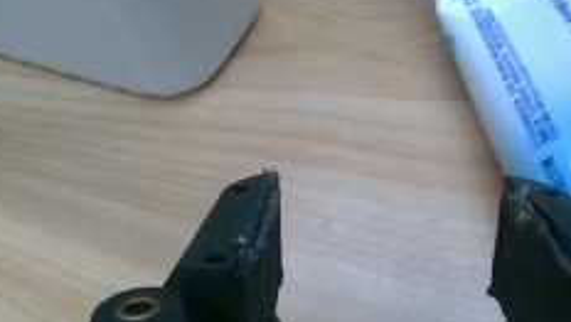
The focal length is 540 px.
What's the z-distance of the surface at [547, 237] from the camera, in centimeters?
7.8 cm.

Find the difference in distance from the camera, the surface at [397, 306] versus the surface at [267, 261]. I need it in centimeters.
5.9 cm.

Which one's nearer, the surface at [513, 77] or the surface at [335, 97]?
The surface at [513, 77].

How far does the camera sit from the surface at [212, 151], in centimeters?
18.8 cm.

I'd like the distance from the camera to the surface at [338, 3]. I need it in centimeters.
22.7 cm.

